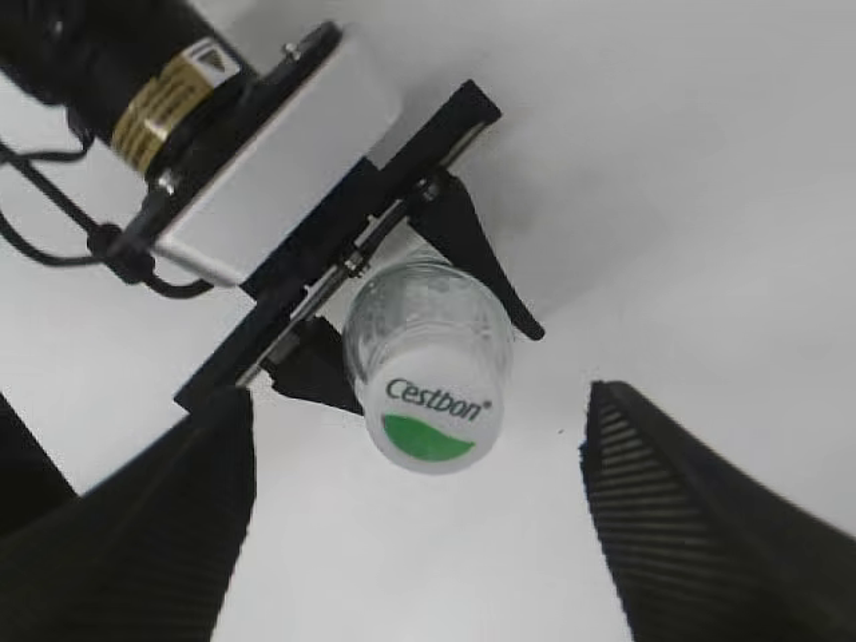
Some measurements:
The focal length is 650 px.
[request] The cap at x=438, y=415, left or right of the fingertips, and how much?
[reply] 0.3 cm right
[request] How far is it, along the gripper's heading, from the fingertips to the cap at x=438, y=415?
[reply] 2.0 cm
